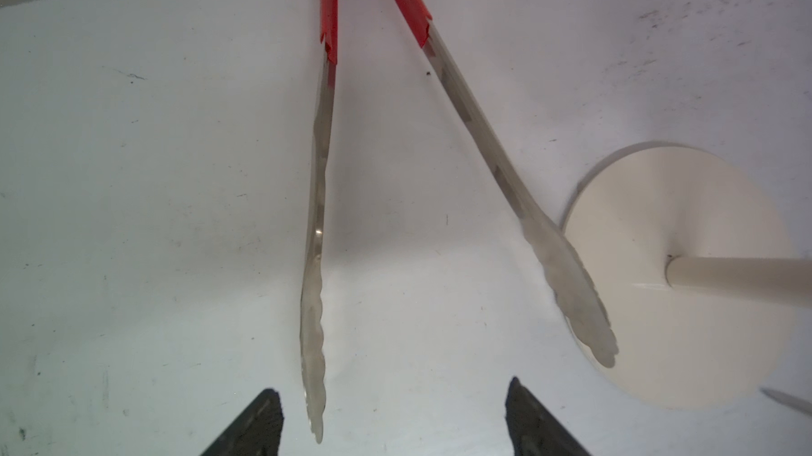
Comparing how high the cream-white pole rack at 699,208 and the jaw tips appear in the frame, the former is higher.
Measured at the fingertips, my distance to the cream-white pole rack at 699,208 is 205 millimetres.
